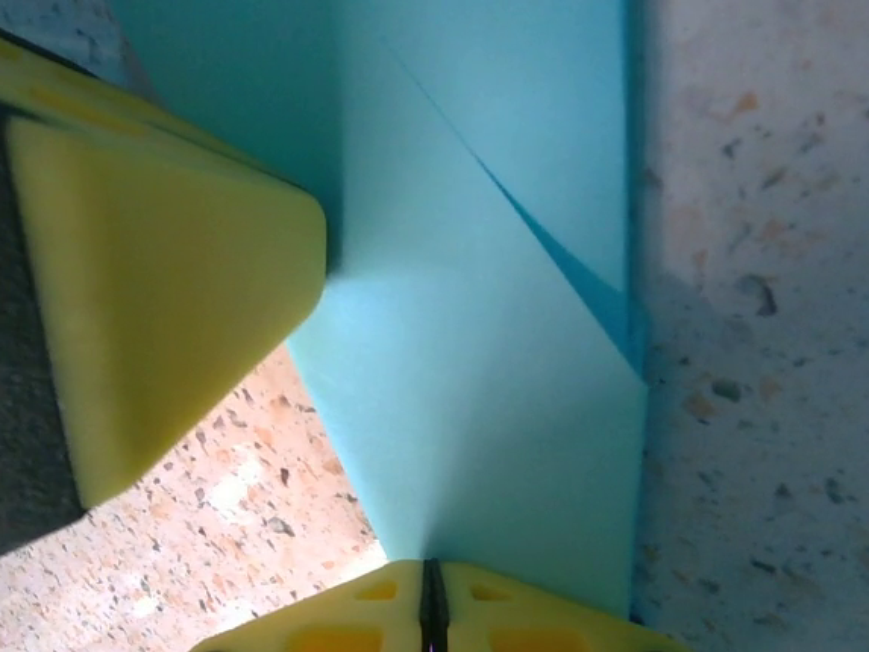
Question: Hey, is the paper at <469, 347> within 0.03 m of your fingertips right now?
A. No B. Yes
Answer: A. No

